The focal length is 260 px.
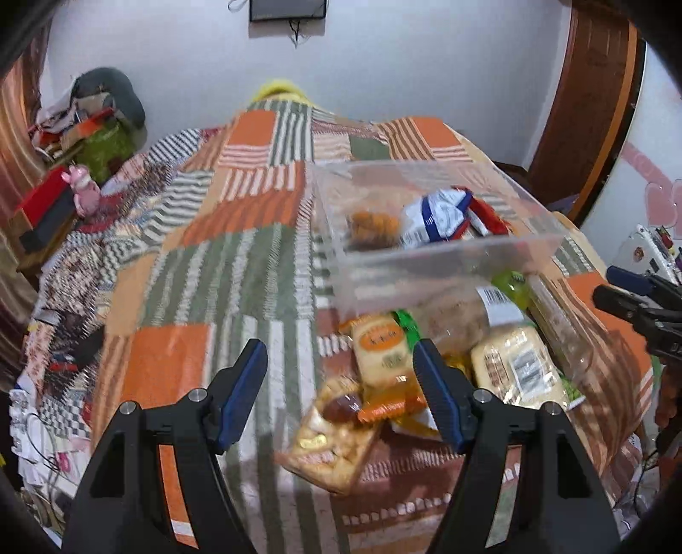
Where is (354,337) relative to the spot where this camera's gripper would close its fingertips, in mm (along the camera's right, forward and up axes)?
(9, 58, -10)

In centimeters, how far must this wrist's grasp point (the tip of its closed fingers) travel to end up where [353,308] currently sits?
7.4

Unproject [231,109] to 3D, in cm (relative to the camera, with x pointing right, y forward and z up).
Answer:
(-64.7, 121.3, 97.6)

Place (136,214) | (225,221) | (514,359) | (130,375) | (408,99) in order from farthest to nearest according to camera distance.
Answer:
(408,99) > (136,214) > (225,221) > (130,375) > (514,359)

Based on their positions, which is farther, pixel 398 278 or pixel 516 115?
pixel 516 115

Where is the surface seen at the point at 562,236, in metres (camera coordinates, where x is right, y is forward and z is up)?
(0.231, 0.200, 0.041)

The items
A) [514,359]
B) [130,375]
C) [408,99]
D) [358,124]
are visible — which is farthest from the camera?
[408,99]

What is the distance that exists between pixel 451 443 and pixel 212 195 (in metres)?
0.530

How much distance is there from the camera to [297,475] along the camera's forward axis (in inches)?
5.43

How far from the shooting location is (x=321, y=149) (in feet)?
1.753

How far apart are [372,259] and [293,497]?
17.5 cm

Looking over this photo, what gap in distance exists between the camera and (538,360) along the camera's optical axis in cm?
12.9

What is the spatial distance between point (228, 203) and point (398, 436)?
451 mm

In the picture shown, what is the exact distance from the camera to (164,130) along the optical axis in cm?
115.8

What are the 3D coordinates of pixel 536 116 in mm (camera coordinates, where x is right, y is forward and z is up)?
(1660, 1462, 1358)

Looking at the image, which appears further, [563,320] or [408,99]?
[408,99]

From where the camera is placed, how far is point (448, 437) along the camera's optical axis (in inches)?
2.54

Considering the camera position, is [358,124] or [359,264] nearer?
[359,264]

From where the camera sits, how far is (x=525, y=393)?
0.119 metres

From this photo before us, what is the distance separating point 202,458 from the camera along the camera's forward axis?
46 millimetres

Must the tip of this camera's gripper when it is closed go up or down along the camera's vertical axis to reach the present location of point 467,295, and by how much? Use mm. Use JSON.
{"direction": "up", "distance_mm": 21}

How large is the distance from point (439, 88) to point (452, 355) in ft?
5.957

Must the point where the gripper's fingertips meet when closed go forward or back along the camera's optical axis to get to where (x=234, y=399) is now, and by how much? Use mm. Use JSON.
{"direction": "back", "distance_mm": 58}

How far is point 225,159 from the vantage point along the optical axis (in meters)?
0.516

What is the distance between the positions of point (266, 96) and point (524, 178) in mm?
2219

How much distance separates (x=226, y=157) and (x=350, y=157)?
0.934ft

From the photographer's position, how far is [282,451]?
0.493ft
